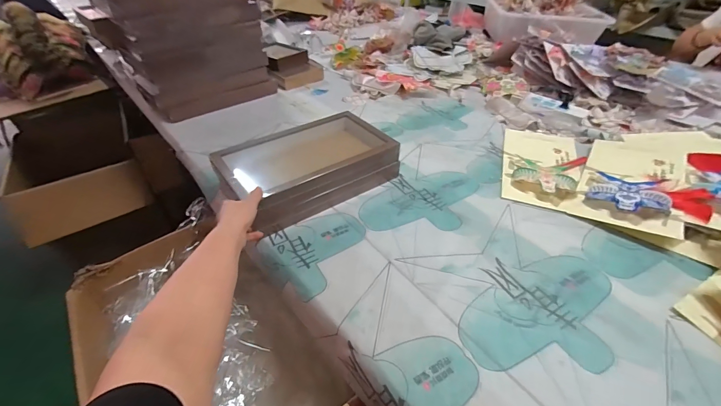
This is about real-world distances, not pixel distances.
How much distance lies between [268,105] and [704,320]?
1123 millimetres

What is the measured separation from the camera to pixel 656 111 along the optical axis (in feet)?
3.230

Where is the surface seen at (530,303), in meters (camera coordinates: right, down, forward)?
(0.264, 0.156, 0.498)

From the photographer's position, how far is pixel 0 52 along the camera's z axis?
1.335m

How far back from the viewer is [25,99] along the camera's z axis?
1365 mm

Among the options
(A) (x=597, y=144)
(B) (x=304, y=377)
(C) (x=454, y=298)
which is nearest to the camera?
(C) (x=454, y=298)

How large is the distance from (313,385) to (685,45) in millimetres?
2057

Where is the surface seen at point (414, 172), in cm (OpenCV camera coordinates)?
(13.0, -7.3, 77.0)

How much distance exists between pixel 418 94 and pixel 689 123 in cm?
79.9

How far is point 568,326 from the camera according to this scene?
1.540 feet

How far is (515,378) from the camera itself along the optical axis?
1.365 ft

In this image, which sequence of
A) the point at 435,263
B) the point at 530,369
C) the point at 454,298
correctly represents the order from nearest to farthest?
the point at 530,369 → the point at 454,298 → the point at 435,263

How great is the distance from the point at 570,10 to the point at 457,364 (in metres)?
1.672

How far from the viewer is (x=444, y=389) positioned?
0.405 metres

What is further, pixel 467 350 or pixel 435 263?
pixel 435 263

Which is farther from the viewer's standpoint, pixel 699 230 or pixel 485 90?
pixel 485 90

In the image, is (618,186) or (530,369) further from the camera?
(618,186)

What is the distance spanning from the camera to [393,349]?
17.56 inches

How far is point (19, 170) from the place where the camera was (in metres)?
1.165

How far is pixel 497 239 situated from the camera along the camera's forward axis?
59.8cm

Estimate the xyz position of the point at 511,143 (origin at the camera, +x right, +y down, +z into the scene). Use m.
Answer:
(0.412, -0.163, 0.872)

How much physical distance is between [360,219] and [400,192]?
123 mm

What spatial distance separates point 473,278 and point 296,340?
0.372 metres
